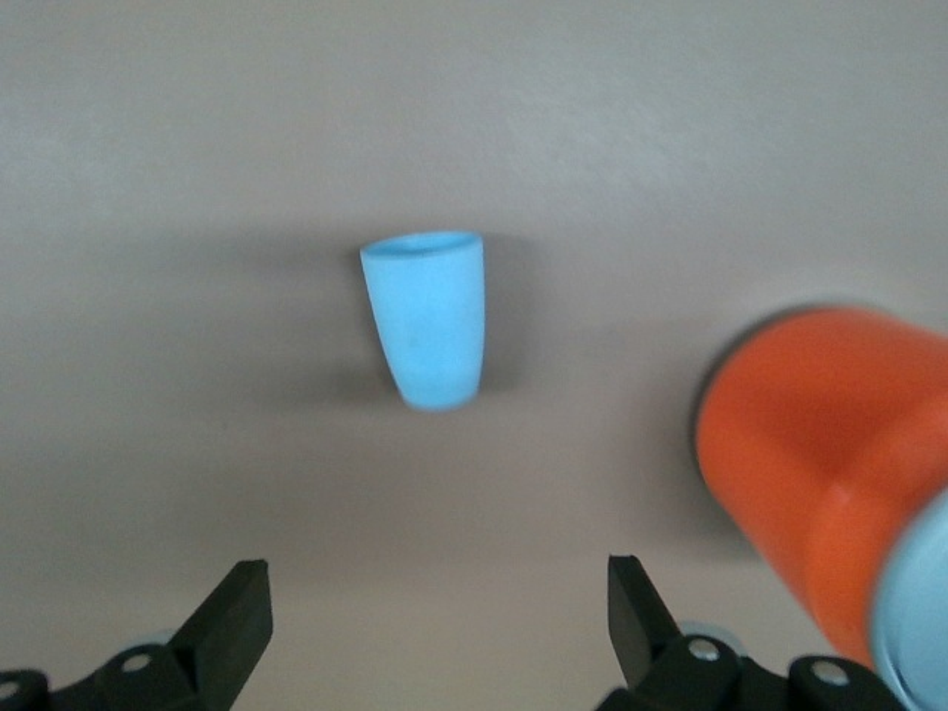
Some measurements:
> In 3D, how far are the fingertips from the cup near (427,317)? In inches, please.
Roughly 8.0 in
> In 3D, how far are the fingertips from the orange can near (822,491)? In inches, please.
Roughly 8.4 in
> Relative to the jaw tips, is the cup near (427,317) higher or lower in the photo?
Higher
